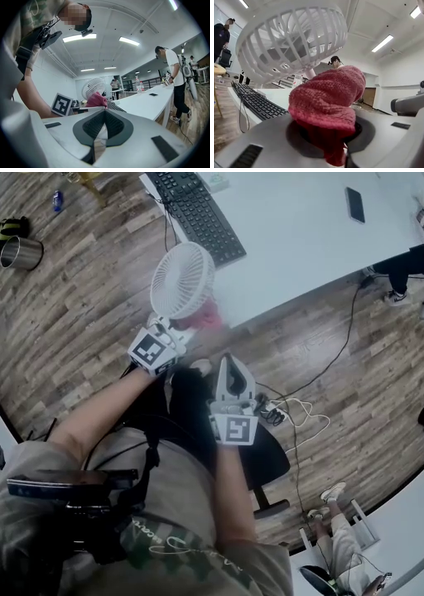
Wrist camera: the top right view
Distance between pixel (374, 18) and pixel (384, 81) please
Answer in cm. Somewhere around 315.0 centimeters.
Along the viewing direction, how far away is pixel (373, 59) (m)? Roughly 3.144 meters from the viewpoint.
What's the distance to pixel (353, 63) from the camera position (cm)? I'd estimate 333.5 centimeters.
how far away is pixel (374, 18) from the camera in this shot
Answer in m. Approximately 1.089 meters.
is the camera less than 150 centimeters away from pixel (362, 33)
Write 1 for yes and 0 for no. 0
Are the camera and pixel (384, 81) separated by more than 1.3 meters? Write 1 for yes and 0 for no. 1
